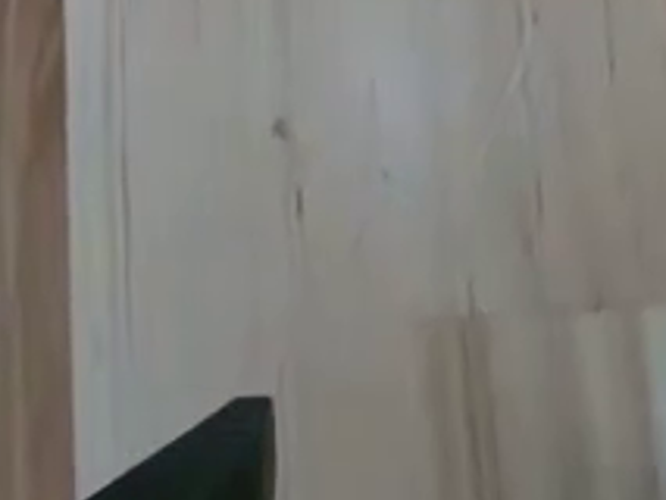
i need the depth for the spot at (539, 432)
Tell me briefly. -> Approximately 5.2 inches.
Is the spot at (48, 220) at less than 10 inches from the camera? Return a boolean. -> True
Need depth of the spot at (89, 107) from the camera. Answer in a sentence. -> The camera is 5.7 inches from the spot at (89, 107).
How far are the spot at (157, 429) and the spot at (89, 107) from each other? Tell me briefly. -> Roughly 1.8 inches.
